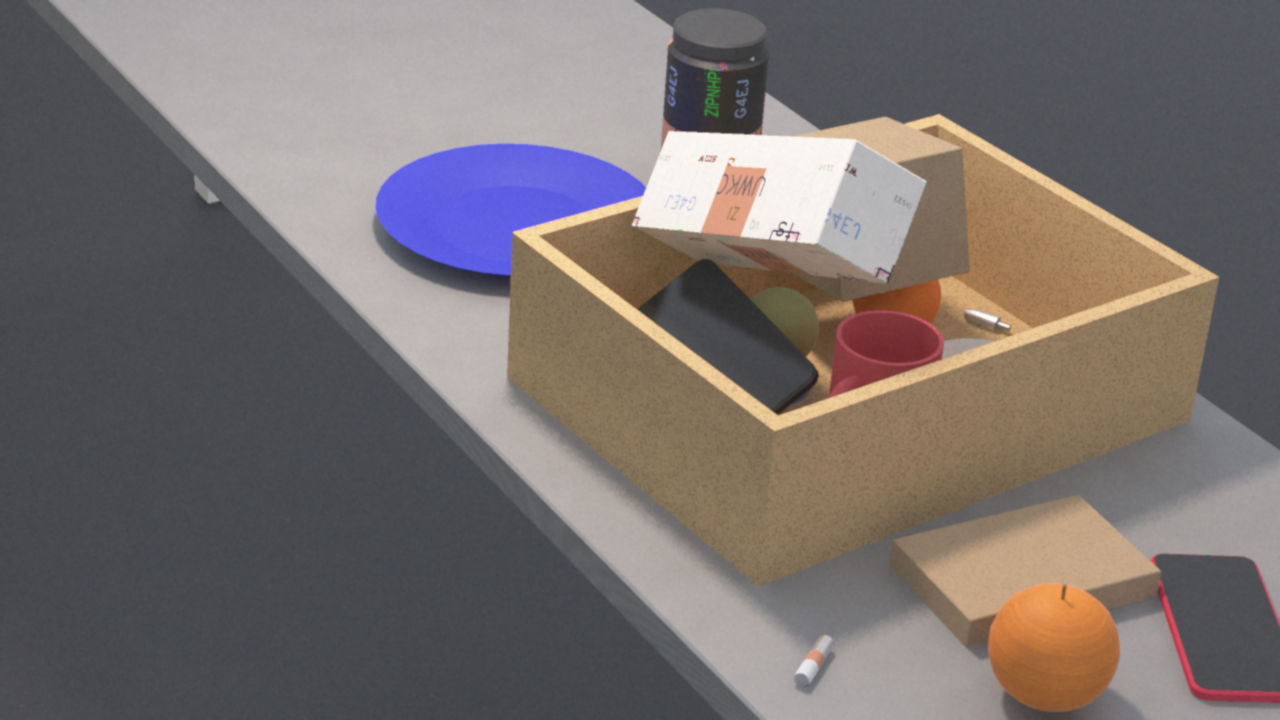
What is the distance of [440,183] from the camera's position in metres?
2.105

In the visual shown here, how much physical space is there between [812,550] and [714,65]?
0.515 meters

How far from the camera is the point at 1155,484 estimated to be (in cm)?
179.8

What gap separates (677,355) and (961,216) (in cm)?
28.7

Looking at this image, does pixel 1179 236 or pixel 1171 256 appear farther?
pixel 1179 236

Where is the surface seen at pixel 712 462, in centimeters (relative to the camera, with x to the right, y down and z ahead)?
(4.7, 6.7, 167.2)

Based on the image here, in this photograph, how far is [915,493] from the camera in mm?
1719

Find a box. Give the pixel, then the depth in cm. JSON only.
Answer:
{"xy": [781, 204], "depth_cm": 170.0}

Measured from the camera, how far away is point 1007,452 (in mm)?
1760

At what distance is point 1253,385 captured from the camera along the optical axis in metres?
3.201

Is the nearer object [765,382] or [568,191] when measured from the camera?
[765,382]

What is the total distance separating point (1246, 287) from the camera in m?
3.420

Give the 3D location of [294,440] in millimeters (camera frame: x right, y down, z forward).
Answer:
(-399, 93, 2964)

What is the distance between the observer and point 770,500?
1.633 meters

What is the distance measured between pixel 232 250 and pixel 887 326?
5.659 feet

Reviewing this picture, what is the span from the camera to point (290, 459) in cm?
293.0

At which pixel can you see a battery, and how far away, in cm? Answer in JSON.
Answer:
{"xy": [813, 661], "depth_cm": 158.4}

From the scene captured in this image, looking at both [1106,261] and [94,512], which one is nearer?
[1106,261]

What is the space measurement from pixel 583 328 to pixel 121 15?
2.673 ft
